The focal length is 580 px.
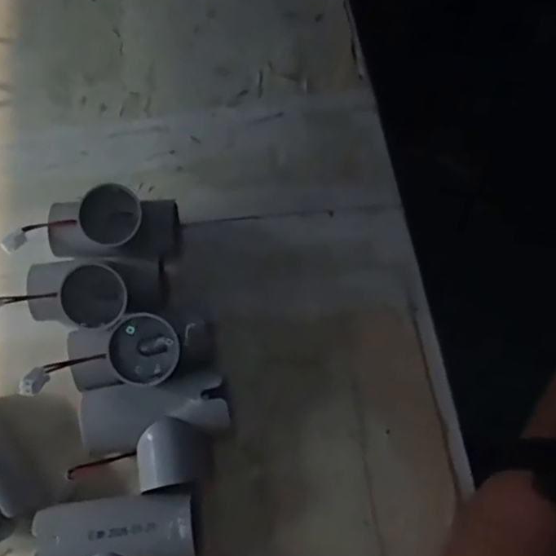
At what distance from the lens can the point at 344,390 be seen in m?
0.333

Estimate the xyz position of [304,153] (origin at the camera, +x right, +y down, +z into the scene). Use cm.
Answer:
(1.7, -8.5, 39.2)

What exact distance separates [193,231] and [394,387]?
152 millimetres

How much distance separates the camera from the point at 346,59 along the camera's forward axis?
1.427ft

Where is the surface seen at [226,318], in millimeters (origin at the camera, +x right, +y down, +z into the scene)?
(-31, 23, 342)

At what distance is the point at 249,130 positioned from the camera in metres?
0.403

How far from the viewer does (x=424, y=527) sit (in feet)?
0.994

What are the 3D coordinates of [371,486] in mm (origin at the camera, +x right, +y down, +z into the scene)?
(48, 108, 312)

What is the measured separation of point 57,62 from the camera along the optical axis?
42.7cm

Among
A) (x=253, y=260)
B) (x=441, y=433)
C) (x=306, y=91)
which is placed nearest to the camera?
(x=441, y=433)

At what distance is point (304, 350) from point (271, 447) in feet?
0.189

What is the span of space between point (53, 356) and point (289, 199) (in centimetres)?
17.4

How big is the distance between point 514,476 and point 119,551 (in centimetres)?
18.4

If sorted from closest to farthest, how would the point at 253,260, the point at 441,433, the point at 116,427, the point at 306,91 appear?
the point at 116,427
the point at 441,433
the point at 253,260
the point at 306,91

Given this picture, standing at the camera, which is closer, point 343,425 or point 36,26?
point 343,425

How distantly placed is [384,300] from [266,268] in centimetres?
7.3

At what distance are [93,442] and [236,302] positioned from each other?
0.111 m

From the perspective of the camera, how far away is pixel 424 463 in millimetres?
316

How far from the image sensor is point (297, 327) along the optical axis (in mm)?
343

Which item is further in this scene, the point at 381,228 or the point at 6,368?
the point at 381,228

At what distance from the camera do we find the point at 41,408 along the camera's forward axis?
313 mm

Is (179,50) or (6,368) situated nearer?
(6,368)

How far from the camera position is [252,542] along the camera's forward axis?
0.975ft
